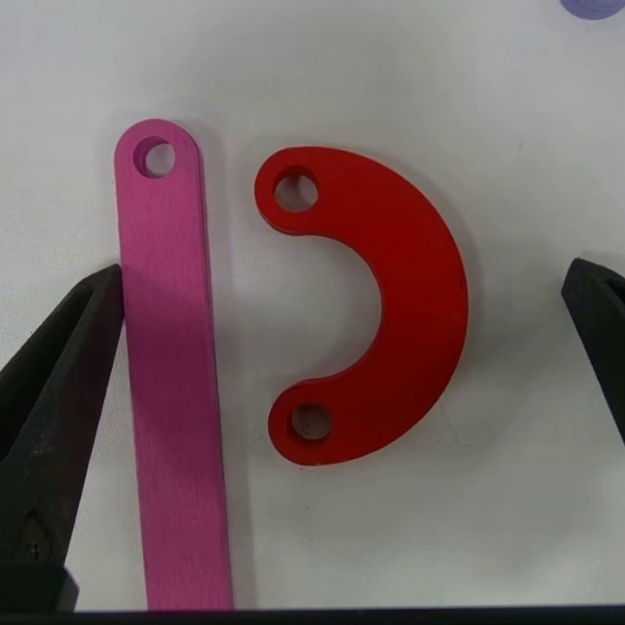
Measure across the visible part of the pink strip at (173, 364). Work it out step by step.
Real span ~ 2.0 cm
Opposite edges: (129, 368), (214, 362)
Span in the image = sqrt((214 - 129)**2 + (368 - 362)**2) = 85 px
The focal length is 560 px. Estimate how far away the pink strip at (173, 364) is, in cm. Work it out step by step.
Distance = focal length * real span / span in the image = 560 * 2.0 / 85 = 13.2 cm
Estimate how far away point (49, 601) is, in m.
0.06
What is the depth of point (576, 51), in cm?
12.8
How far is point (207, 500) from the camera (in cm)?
12.4
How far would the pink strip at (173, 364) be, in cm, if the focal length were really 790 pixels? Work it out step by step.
Distance = focal length * real span / span in the image = 790 * 2.0 / 85 = 18.6 cm
